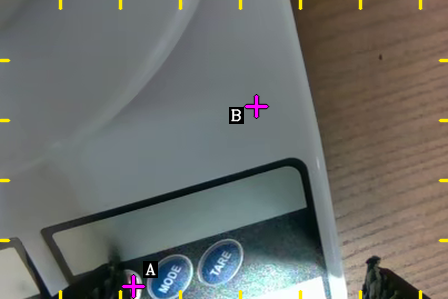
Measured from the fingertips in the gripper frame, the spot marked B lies 3 mm to the right, 45 mm up and 15 mm forward.
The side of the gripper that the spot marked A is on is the left.
